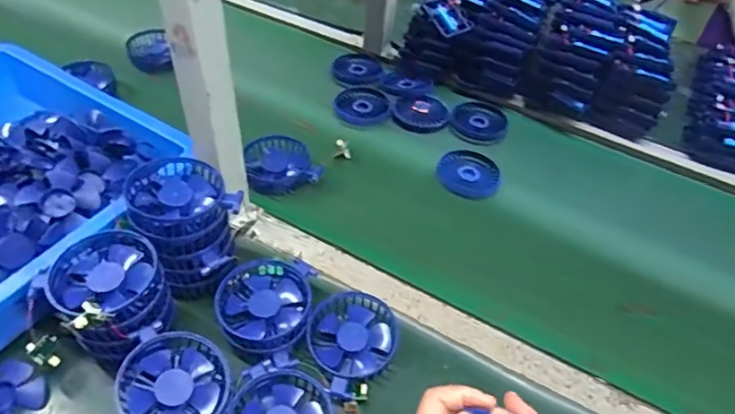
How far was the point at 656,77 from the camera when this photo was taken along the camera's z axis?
78.7cm

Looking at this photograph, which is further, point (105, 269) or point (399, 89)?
point (399, 89)

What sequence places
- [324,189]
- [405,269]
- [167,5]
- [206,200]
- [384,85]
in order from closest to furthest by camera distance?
[167,5], [206,200], [324,189], [384,85], [405,269]

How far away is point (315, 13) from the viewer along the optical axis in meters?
1.145

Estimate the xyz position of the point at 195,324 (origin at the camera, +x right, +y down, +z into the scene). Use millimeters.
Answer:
(-172, 118, 541)

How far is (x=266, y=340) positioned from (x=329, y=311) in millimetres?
72

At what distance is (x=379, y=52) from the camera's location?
92.0cm

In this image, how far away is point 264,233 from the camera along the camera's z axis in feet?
2.068

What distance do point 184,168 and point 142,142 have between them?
14.3 centimetres

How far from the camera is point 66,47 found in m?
1.016

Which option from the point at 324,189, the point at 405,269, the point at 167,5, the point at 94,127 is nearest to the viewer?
the point at 167,5

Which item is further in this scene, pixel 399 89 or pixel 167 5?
pixel 399 89

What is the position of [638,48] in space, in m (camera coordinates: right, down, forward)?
(0.422, -0.246, 0.839)

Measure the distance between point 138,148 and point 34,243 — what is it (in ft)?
0.575

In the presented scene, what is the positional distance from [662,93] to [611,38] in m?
0.120

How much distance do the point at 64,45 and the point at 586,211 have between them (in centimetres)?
101.3

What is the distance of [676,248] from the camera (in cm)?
91.3

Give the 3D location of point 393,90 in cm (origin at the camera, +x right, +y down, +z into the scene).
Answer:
(4.2, -18.4, 85.4)

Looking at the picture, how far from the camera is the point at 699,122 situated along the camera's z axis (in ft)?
2.683

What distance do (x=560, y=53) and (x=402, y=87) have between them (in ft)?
0.807

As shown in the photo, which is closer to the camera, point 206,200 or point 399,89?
point 206,200

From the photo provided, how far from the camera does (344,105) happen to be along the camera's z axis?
2.642 ft

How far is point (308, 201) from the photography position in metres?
0.803
